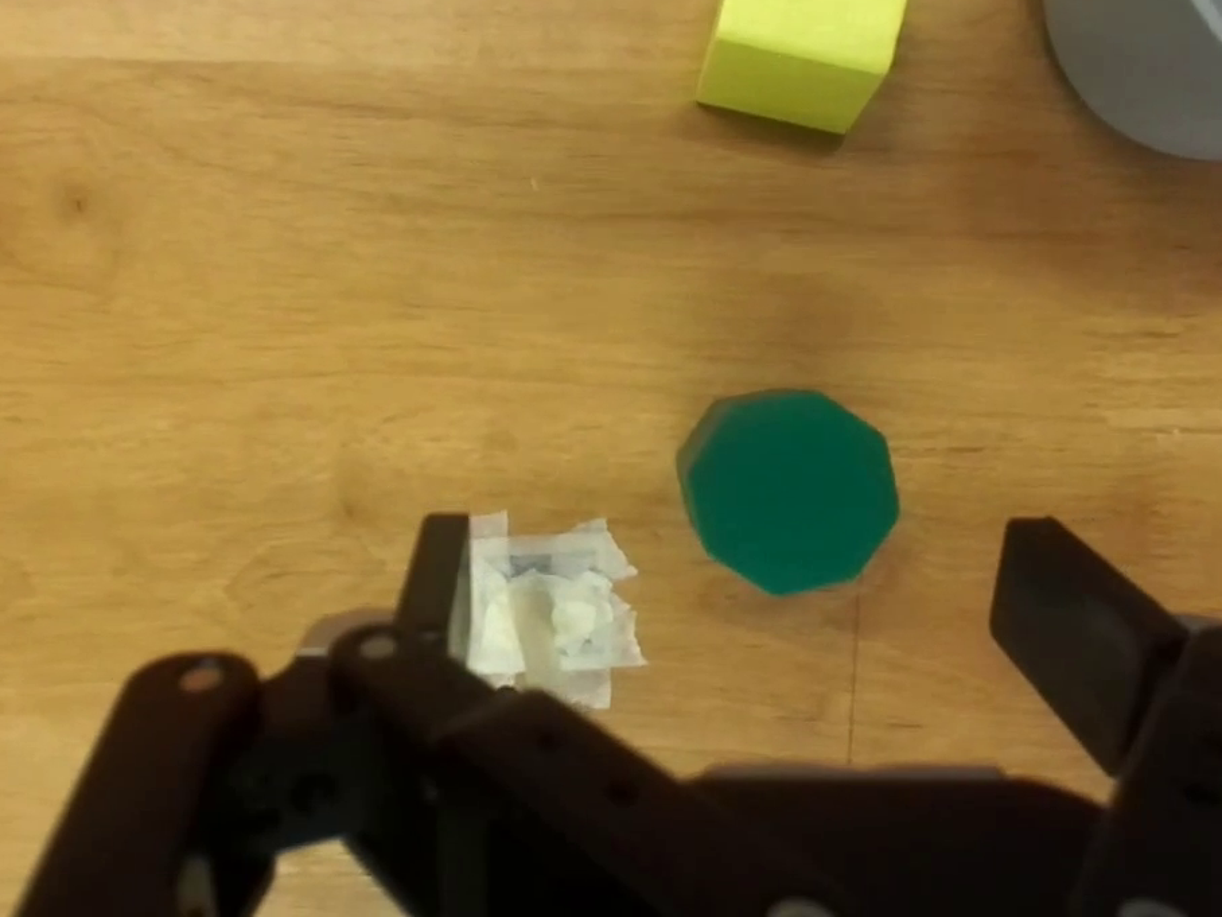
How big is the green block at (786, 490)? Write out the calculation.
Real span ≈ 3.8 cm
Opposite edges: (687, 511), (893, 468)
Apparent span = √((893 - 687)² + (511 - 468)²) = 210 px
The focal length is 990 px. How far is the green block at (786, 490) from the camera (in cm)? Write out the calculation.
Distance from the camera = focal length · real span / apparent span = 990 · 3.8 / 210 = 17.9 cm
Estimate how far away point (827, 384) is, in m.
0.220
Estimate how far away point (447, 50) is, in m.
0.218
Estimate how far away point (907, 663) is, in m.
0.223
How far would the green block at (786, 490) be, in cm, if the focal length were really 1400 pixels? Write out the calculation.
Distance from the camera = focal length · real span / apparent span = 1400 · 3.8 / 210 = 25.3 cm
